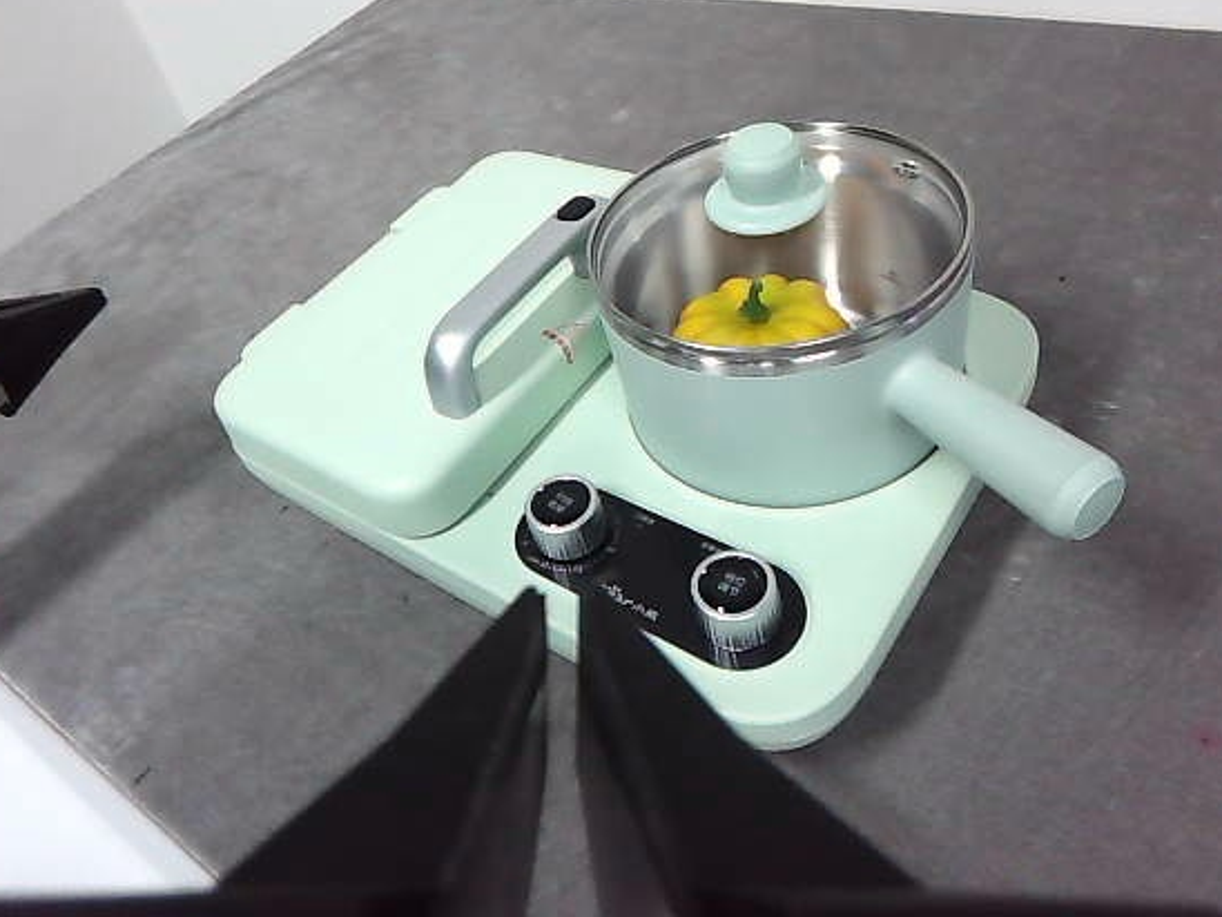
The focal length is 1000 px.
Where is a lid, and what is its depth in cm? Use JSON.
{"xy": [884, 235], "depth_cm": 42.9}
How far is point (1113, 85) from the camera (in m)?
0.677
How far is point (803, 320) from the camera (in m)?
0.430
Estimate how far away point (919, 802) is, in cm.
38.2
